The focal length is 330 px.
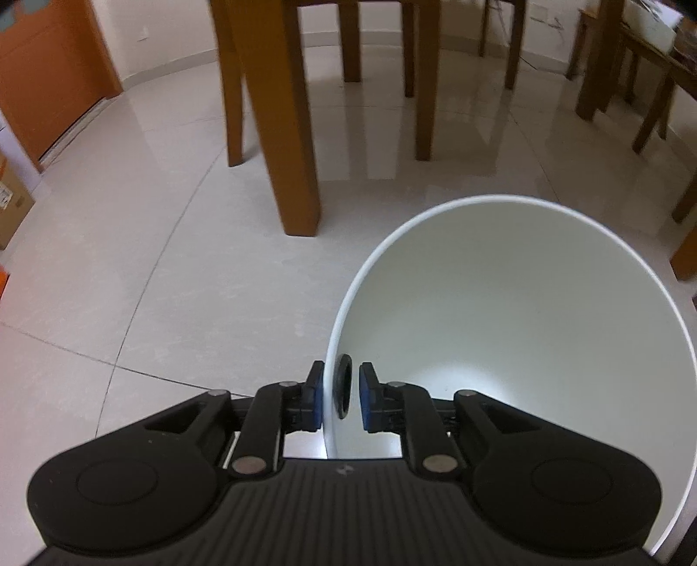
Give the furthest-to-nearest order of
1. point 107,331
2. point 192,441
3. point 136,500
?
1. point 107,331
2. point 192,441
3. point 136,500

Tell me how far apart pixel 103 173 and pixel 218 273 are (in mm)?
640

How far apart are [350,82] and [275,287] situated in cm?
75.0

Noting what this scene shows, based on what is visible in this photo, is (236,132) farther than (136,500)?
Yes

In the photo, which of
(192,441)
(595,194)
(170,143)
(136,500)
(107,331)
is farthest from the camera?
(170,143)

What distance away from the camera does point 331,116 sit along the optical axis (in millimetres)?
725

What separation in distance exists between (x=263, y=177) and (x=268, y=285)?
0.860 ft

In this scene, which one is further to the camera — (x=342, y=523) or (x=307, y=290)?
(x=307, y=290)

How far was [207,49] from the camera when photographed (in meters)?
1.136

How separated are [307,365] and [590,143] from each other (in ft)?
3.152

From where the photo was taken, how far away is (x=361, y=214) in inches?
21.05

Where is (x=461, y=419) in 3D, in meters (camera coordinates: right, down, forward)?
(0.032, 0.034, 0.081)

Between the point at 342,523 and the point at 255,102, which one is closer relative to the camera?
the point at 342,523

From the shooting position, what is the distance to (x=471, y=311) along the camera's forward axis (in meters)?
0.199

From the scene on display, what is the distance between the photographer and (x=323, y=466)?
61mm

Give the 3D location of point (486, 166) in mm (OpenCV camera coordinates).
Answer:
(297, -270, 599)

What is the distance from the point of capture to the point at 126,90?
1.193 meters

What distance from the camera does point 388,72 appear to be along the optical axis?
34.92 inches

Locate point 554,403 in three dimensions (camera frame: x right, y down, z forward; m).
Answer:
(0.153, 0.079, 0.191)

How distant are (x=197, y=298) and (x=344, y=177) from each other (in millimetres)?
343

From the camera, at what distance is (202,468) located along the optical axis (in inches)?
2.17

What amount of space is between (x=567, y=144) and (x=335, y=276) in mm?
750

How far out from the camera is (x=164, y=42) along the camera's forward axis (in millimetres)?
1069
